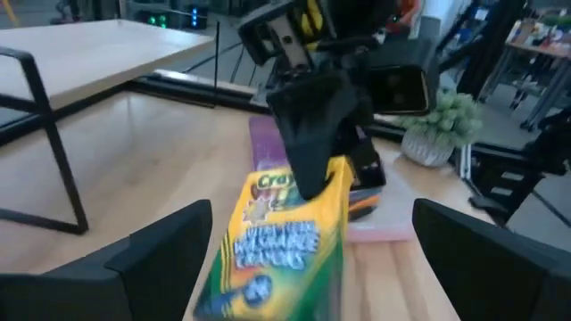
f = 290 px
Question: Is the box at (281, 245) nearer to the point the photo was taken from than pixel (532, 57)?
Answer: Yes.

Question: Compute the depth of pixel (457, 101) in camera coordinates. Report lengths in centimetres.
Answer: About 50.1 cm from the camera.

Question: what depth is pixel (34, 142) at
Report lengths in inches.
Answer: Close to 16.1 in.

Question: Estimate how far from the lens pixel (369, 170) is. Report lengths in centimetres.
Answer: About 25.8 cm.

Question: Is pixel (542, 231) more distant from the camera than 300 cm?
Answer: No.

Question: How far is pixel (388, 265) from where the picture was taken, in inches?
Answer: The depth is 12.8 in.

